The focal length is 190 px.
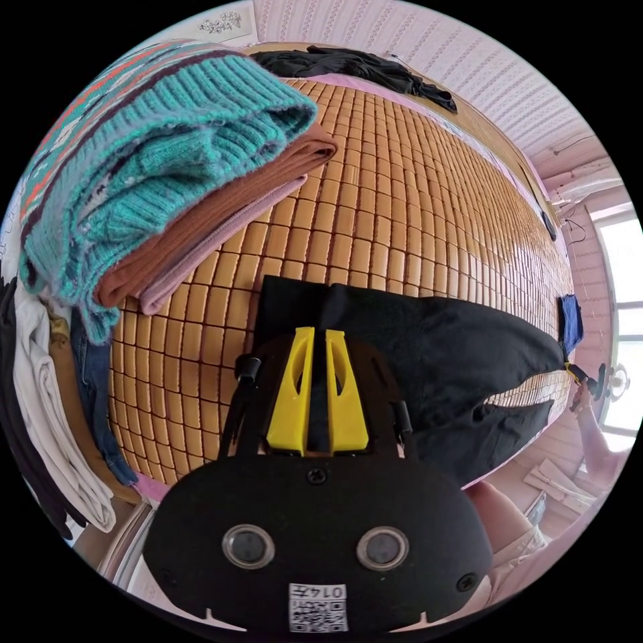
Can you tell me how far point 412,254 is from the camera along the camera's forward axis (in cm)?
26.2

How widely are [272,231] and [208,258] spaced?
0.093m

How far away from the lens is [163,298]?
187 millimetres

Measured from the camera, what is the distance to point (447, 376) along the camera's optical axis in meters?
0.266

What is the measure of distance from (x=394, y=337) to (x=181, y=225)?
10.93 inches

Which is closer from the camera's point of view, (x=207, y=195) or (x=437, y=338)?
(x=207, y=195)

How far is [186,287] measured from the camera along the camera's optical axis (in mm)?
203

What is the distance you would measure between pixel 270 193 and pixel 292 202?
0.113ft

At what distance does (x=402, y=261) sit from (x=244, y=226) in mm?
226

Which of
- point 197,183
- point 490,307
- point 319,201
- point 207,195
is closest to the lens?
point 197,183

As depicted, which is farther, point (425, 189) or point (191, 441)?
point (425, 189)

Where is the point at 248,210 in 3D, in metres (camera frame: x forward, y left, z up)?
(0.203, 0.097, 0.150)

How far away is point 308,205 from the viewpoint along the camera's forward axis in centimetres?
23.4

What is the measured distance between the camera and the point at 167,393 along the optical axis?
196 millimetres

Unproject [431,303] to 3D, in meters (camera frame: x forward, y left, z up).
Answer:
(0.261, -0.163, 0.038)

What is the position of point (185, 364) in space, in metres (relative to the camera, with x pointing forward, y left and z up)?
(0.202, 0.180, -0.047)

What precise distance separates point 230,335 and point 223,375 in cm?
5.1

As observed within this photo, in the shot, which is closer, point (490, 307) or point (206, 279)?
point (206, 279)

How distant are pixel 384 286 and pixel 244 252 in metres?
0.194

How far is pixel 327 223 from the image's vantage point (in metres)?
0.238

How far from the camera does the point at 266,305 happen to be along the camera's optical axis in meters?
0.220

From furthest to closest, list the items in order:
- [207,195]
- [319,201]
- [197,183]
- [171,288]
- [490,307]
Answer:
[490,307] > [319,201] > [171,288] > [207,195] > [197,183]

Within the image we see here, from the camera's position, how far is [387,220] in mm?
253
